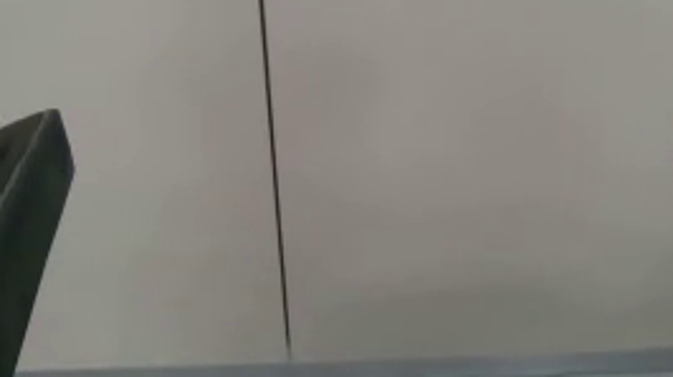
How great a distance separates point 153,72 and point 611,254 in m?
0.389

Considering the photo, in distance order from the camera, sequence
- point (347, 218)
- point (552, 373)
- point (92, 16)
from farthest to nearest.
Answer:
point (552, 373) → point (347, 218) → point (92, 16)

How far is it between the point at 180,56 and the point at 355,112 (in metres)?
0.122

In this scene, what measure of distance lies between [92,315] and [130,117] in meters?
0.207

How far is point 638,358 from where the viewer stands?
2.669ft

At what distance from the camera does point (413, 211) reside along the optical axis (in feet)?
2.039

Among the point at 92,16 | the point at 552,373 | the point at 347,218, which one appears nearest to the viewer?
the point at 92,16

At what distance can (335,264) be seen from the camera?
2.146 ft

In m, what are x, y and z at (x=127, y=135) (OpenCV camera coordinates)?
(-0.141, -0.036, 0.552)

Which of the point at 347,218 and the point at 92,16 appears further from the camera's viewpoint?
the point at 347,218

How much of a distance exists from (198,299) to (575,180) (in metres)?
0.309

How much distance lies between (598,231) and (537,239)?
0.047 metres

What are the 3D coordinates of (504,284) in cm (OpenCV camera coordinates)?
(13.8, 7.9, 68.7)

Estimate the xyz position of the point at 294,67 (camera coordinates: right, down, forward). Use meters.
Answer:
(-0.027, -0.078, 0.528)

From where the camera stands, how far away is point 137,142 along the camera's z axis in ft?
1.831

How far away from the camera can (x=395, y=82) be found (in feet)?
1.778

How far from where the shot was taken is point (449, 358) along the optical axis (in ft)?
2.449

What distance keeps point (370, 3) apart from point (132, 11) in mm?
144

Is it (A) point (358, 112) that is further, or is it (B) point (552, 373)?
(B) point (552, 373)

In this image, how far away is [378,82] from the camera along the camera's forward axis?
54.1 centimetres

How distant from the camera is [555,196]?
0.622 metres

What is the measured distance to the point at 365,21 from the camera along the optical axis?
0.509m
